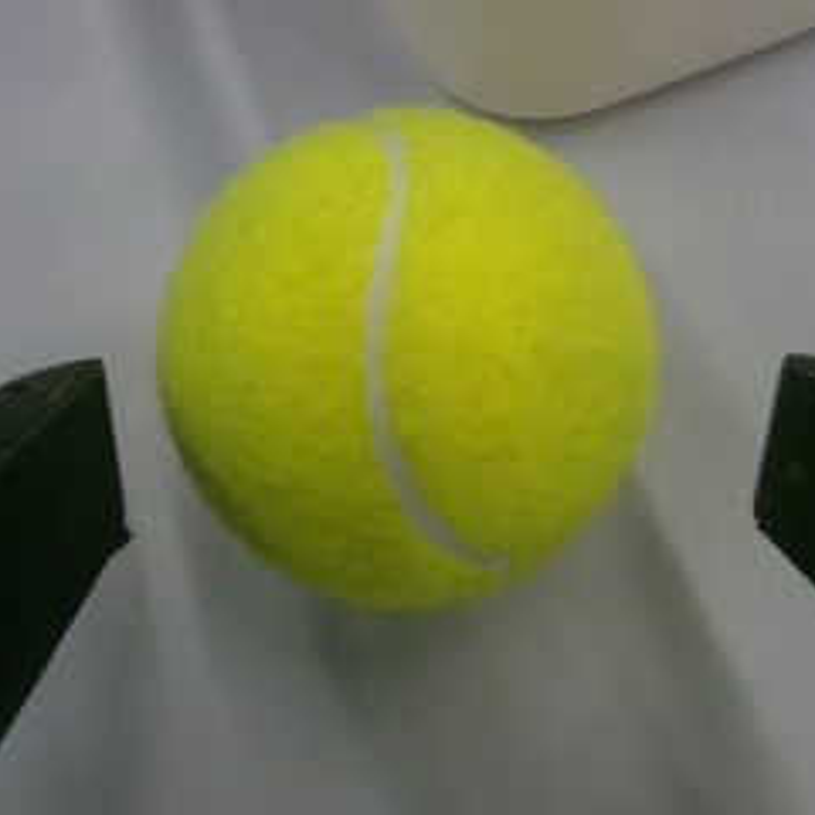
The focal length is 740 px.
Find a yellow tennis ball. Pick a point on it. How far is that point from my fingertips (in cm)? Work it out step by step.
Where the fingertips would meet: at (444, 450), depth ≈ 11.2 cm
Yellow tennis ball: at (409, 337), depth ≈ 7.7 cm
Forward = object depth - fingertip depth = 7.7 - 11.2 = -3.5 cm
Right of the fingertips ≈ -0.6 cm
Down from the fingertips ≈ -1.4 cm
Total distance = sqrt(forward^2 + right^2 + down^2) = sqrt((-3.5)^2 + (-0.6)^2 + (-1.4)^2) = 3.8 cm
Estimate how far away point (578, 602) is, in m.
0.12
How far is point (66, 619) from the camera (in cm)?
8.2
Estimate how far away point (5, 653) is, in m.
0.07
